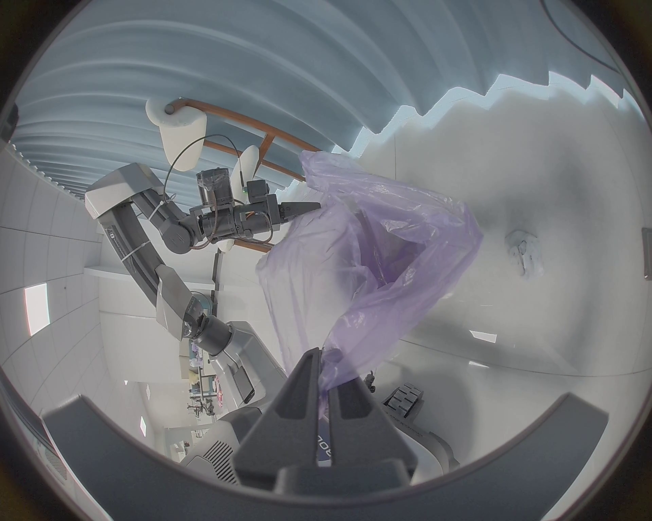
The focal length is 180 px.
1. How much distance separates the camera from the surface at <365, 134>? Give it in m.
Approximately 0.679 m
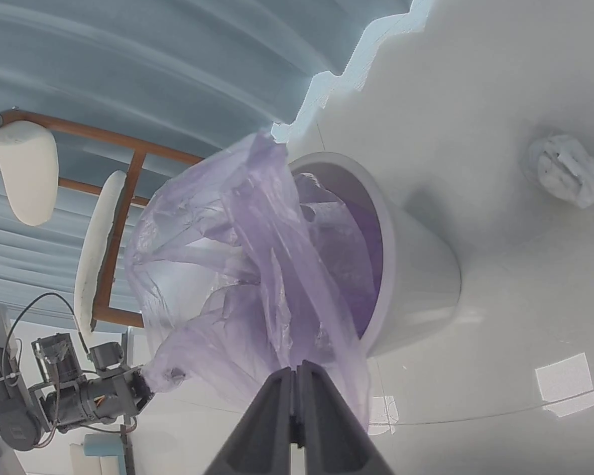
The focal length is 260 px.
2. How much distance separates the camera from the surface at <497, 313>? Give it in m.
Approximately 0.276 m
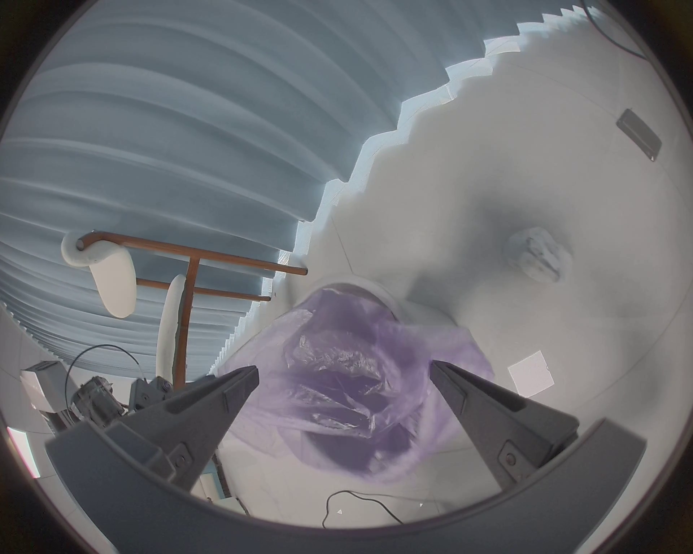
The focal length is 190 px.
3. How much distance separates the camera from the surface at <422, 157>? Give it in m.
Approximately 0.414 m
